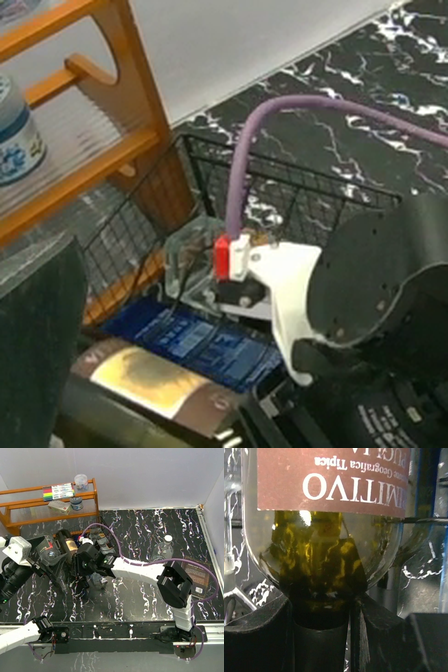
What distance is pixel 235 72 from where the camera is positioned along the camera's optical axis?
0.93m

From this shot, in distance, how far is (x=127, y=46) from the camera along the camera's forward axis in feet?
1.92

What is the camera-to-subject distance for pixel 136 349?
50.9cm

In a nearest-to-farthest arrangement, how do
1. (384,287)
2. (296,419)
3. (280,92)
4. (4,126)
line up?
(384,287)
(296,419)
(4,126)
(280,92)

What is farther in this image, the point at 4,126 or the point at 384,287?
the point at 4,126

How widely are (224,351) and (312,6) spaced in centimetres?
50.7

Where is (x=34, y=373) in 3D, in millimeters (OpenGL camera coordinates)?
(-29, -23, -131)

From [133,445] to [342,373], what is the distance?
15.3 cm

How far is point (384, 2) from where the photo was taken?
98.0 centimetres

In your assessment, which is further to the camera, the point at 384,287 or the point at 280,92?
the point at 280,92

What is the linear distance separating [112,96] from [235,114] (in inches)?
9.46

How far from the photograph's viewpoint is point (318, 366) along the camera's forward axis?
0.36 metres

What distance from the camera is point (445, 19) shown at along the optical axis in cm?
93.5

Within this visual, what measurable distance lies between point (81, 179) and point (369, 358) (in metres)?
0.38

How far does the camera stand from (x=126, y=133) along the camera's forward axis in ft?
2.33

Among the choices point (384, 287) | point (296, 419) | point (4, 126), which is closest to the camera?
point (384, 287)

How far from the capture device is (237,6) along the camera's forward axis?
0.89 metres

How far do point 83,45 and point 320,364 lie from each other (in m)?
0.55

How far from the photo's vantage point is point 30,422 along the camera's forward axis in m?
0.13

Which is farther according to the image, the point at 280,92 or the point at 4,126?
the point at 280,92

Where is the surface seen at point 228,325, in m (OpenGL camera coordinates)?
(0.006, -0.080, -0.646)

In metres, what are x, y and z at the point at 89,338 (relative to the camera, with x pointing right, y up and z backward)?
(-0.082, -0.071, -0.521)

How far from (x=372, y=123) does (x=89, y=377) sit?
46.9 cm
